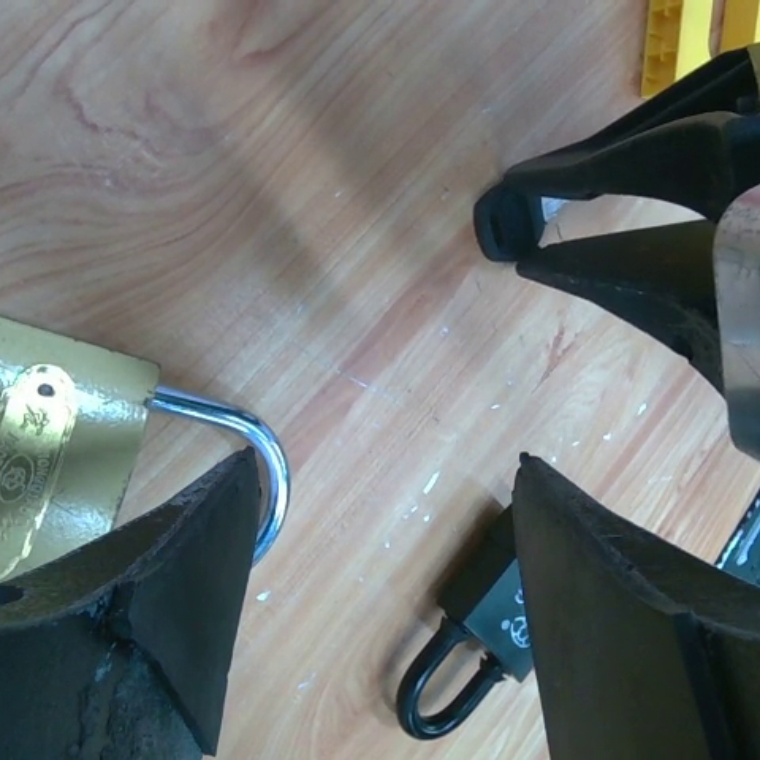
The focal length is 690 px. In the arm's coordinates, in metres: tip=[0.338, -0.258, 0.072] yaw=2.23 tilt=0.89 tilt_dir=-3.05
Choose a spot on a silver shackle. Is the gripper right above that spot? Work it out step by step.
Silver shackle: pixel (254, 429)
Going straight down, the gripper lands at: (265, 412)
Offset right in the picture: about -0.008 m
Offset up in the picture: about -0.002 m
Picture right, in the arm's axes = (cos(yaw), sin(yaw)) = (cos(2.23), sin(2.23)) = (-0.612, 0.790)
Picture up, in the arm's axes = (-sin(yaw), cos(yaw)) = (-0.790, -0.612)
Move = offset right * picture right + offset up * picture up = -0.008 * (-0.612, 0.790) + (-0.002) * (-0.790, -0.612) = (0.006, -0.005) m
Goal = tip + move = (0.338, -0.258) + (0.006, -0.005) = (0.344, -0.263) m
Length of the move = sqrt(0.006^2 + (-0.005)^2) = 0.008 m
Lined up (within 0.02 m)? 0.008 < 0.02, so yes
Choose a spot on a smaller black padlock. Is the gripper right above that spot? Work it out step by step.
Smaller black padlock: pixel (485, 600)
Going straight down, the gripper lands at: (265, 412)
Offset right in the picture: about 0.076 m
Offset up in the picture: about -0.074 m
Picture right, in the arm's axes = (cos(yaw), sin(yaw)) = (cos(2.23), sin(2.23)) = (-0.612, 0.790)
Picture up, in the arm's axes = (-sin(yaw), cos(yaw)) = (-0.790, -0.612)
Move = offset right * picture right + offset up * picture up = 0.076 * (-0.612, 0.790) + (-0.074) * (-0.790, -0.612) = (0.012, 0.105) m
Goal = tip + move = (0.338, -0.258) + (0.012, 0.105) = (0.350, -0.153) m
Length of the move = sqrt(0.012^2 + 0.105^2) = 0.106 m
Lined up (within 0.02 m)? 0.106 >= 0.02, so no
